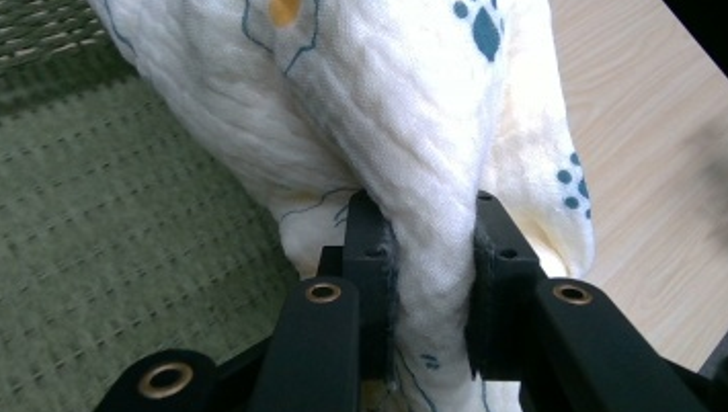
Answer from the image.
[INFO] the surface at (491, 244) depth value (cm): 7.9
[INFO] estimated depth of the surface at (644, 236) (cm): 40.1
[INFO] the surface at (478, 394) observed depth (cm): 9.6
[INFO] the surface at (581, 121) z distance from camera (cm): 42.9
[INFO] the surface at (93, 52) depth estimate (cm): 30.8
[INFO] the surface at (476, 91) distance from lens (cm): 8.5
